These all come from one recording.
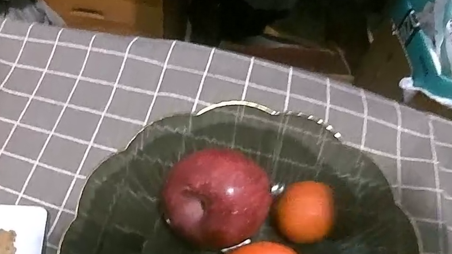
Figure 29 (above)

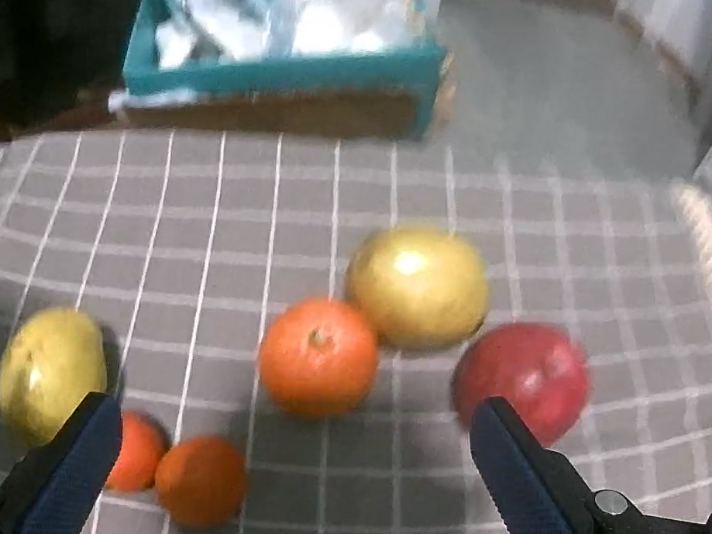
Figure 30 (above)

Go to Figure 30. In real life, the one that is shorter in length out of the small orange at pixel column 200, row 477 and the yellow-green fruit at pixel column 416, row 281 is the small orange.
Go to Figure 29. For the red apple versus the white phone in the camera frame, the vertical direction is up.
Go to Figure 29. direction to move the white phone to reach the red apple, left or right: right
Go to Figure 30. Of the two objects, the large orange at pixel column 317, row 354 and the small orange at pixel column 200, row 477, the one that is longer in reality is the large orange.
